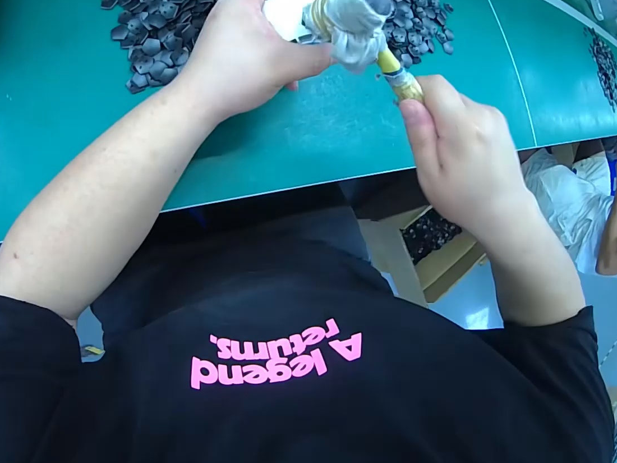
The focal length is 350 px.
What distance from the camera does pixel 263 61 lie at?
0.202 meters

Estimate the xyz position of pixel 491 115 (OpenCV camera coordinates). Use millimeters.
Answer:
(126, -74, 199)

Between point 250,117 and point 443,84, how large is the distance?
0.186 m

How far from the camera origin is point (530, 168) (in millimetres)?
1016

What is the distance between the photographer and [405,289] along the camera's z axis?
35.54 inches

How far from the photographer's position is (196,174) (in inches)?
11.72

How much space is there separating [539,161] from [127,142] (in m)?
1.228

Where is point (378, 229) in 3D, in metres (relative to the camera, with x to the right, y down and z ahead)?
(0.189, -0.004, 0.918)

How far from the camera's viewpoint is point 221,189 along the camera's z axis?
30.4cm

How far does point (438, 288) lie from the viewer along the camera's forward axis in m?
0.962

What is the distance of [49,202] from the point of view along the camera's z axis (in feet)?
0.625

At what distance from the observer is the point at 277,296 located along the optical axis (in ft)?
1.041

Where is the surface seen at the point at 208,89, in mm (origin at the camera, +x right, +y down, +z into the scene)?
(-64, -94, 206)

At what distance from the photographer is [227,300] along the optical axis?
1.042 ft

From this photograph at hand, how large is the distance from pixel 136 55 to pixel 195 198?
151 mm
